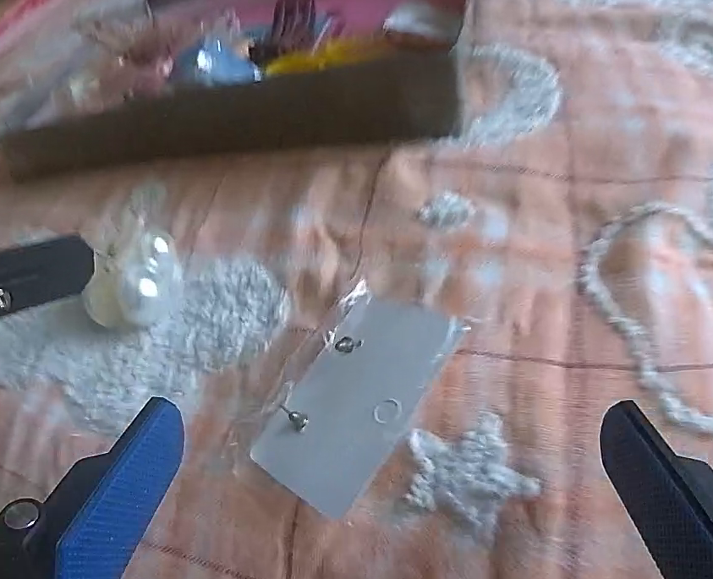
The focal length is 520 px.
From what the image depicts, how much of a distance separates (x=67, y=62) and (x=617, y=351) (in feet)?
1.35

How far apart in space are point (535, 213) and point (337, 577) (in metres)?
0.14

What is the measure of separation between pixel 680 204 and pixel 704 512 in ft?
0.45

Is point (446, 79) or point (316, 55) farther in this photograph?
point (316, 55)

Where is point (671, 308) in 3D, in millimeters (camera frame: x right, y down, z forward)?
(98, 7, 142)

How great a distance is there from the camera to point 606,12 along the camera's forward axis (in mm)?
262

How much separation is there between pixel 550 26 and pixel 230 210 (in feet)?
0.68

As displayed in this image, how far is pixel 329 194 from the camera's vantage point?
0.21 meters

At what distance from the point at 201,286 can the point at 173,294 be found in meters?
0.01

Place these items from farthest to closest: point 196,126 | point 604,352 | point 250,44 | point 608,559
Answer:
point 250,44 → point 196,126 → point 604,352 → point 608,559

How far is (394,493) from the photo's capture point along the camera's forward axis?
5.11 inches

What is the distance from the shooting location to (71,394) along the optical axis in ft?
0.58

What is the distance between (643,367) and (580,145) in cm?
10.0

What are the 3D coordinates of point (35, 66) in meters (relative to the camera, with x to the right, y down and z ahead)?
(-0.377, -0.249, 0.475)

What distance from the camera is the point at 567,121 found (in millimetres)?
201

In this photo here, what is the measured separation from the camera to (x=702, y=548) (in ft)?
0.20

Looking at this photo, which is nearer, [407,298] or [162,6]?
[407,298]

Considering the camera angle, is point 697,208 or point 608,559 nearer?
point 608,559

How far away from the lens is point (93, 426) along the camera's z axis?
166 millimetres

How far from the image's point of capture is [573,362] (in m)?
0.14

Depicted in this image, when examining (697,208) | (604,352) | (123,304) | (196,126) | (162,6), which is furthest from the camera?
(162,6)

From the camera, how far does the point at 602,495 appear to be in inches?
4.56

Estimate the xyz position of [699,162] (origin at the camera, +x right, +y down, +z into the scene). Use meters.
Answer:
(0.138, -0.050, 0.173)
